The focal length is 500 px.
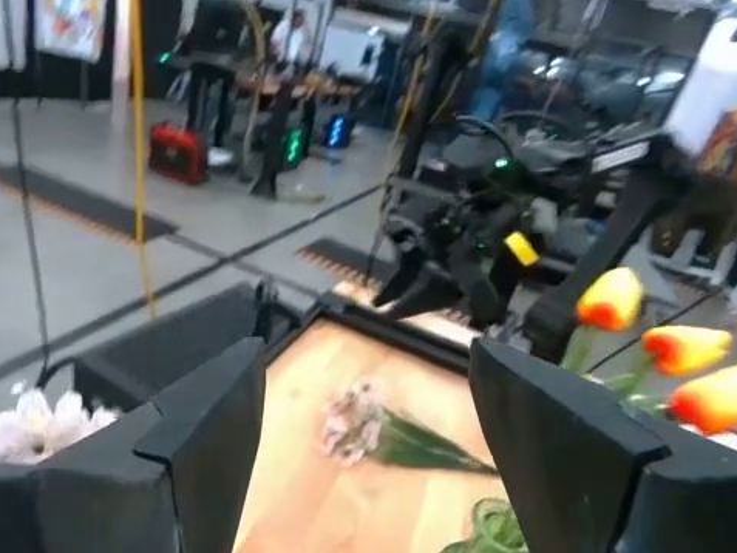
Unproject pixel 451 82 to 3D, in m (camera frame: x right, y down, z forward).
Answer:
(0.220, -0.520, 1.370)

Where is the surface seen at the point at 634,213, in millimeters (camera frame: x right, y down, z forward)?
(314, -74, 623)

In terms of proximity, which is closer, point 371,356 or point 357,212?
point 371,356

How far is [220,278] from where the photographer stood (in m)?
2.77

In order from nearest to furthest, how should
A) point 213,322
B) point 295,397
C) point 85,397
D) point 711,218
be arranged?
point 295,397 < point 85,397 < point 213,322 < point 711,218

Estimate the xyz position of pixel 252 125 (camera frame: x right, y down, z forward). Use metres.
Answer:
(-1.109, -1.432, 4.687)

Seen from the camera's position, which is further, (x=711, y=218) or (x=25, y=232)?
(x=711, y=218)

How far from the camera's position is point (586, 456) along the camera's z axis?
0.07 m

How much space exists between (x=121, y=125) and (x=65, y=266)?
3.32m

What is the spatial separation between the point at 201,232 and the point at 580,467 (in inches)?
134.39

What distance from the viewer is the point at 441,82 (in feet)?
4.45

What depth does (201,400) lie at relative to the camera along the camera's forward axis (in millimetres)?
72

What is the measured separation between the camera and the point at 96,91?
546.4 cm

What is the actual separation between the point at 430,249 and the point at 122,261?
246.1cm

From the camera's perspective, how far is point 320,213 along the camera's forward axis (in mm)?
4311

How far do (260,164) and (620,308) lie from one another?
442.7 cm

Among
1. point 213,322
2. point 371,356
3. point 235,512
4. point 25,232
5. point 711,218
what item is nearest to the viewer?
point 235,512

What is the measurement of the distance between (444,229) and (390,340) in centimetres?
34.8

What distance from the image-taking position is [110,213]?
310.4 centimetres

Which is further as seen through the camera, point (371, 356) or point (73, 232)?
point (73, 232)

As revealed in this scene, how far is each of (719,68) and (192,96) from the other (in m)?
4.56

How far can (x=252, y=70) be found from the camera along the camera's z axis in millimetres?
4270

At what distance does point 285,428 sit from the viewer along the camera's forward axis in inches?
23.47
